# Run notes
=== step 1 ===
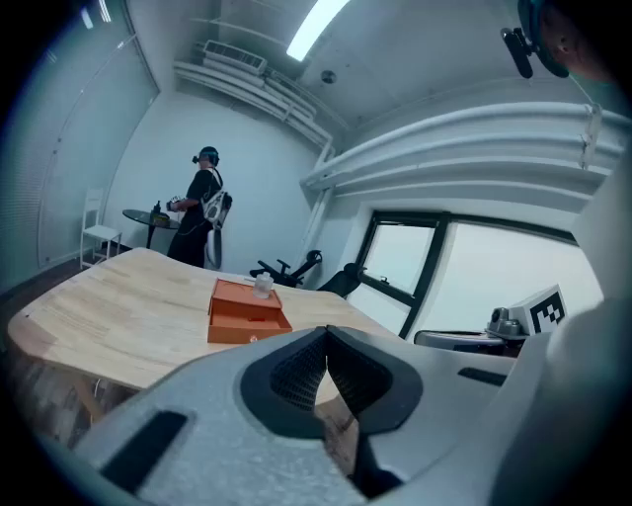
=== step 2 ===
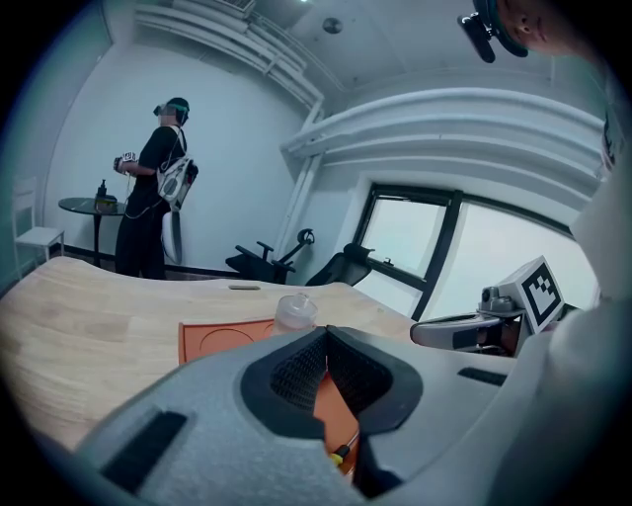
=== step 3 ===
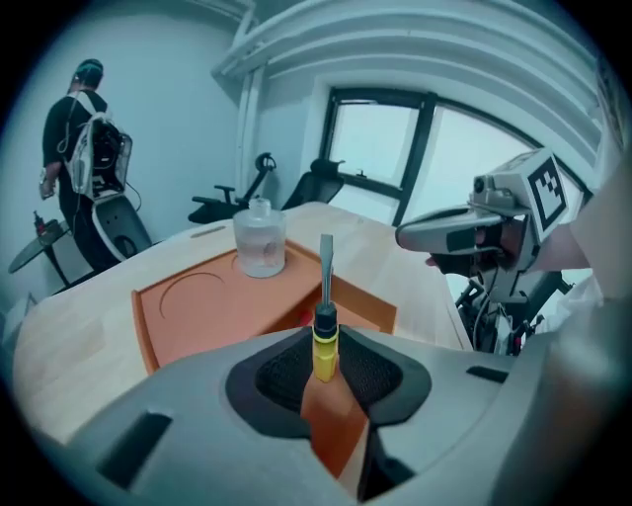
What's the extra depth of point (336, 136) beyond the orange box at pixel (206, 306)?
1.13 m
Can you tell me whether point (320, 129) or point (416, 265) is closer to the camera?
Point (416, 265)
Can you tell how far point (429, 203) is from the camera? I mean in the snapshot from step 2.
1.20 m
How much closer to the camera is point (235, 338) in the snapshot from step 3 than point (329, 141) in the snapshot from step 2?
1.28 m
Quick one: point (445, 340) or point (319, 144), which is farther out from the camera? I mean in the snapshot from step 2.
Point (319, 144)
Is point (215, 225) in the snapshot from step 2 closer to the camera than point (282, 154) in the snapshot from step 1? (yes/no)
Yes
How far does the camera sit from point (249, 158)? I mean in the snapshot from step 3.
1.35 m
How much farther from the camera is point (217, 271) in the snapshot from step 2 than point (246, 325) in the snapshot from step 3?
1.61 m
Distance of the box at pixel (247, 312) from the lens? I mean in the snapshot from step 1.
0.46 m
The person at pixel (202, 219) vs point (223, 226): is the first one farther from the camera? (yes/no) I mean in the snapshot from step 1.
No
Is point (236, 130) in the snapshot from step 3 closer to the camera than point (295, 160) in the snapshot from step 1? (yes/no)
Yes
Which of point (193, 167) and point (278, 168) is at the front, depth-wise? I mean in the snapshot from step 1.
Point (193, 167)
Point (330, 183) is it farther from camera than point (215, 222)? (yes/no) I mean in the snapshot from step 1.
Yes
